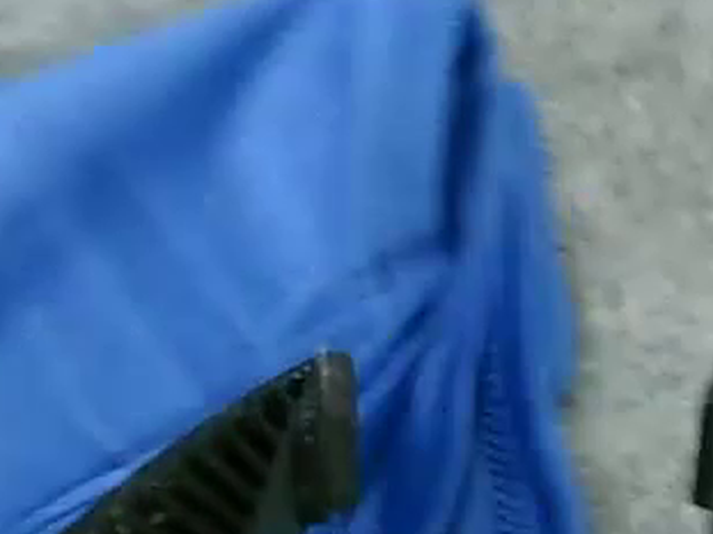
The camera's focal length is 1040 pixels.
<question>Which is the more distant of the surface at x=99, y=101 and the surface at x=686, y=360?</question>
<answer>surface at x=686, y=360</answer>
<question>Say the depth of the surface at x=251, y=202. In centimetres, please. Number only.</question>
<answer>18.0</answer>
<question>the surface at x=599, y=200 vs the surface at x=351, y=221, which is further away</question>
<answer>surface at x=599, y=200</answer>
